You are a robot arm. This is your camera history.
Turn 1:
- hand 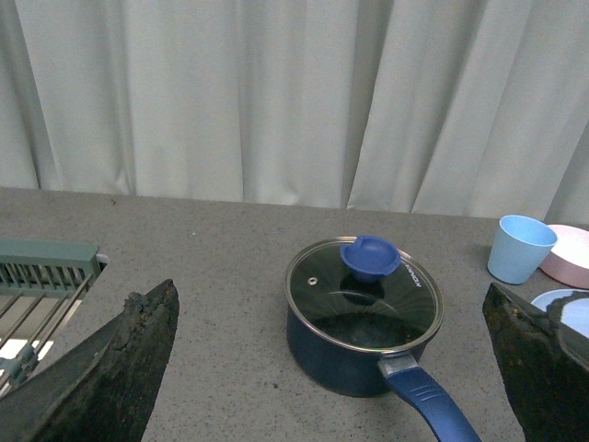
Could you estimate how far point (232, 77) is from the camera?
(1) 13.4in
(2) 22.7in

2

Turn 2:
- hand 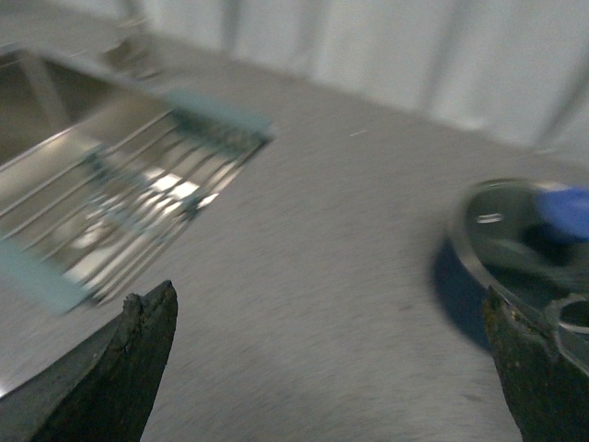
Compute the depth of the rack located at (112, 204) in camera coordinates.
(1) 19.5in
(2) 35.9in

1

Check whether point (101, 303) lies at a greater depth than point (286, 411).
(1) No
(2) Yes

2

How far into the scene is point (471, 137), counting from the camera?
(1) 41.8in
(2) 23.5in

2

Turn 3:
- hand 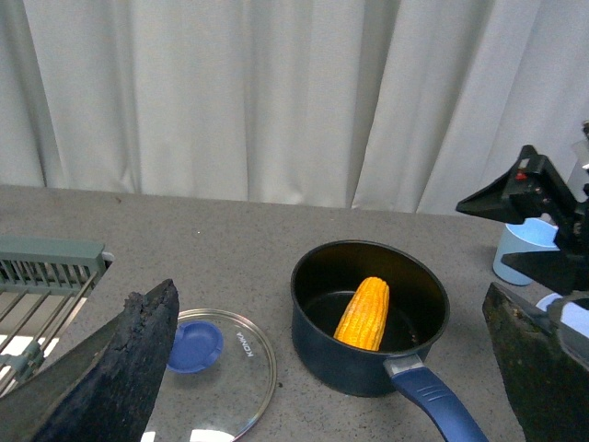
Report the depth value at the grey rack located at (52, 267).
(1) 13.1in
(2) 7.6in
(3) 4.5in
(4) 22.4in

4

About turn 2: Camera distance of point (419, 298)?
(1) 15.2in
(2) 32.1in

1

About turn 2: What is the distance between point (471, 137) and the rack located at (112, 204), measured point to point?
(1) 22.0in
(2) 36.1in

1

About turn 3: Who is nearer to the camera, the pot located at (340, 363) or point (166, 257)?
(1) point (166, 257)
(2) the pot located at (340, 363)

2

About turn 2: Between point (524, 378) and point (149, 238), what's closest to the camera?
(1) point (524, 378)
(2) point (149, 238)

1

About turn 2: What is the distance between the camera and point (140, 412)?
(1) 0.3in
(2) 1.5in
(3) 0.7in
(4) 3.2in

4

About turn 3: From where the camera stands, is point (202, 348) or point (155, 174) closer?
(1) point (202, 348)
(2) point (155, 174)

1

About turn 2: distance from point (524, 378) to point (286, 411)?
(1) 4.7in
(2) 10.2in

2

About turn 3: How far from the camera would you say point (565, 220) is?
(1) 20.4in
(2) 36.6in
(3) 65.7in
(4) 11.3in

4

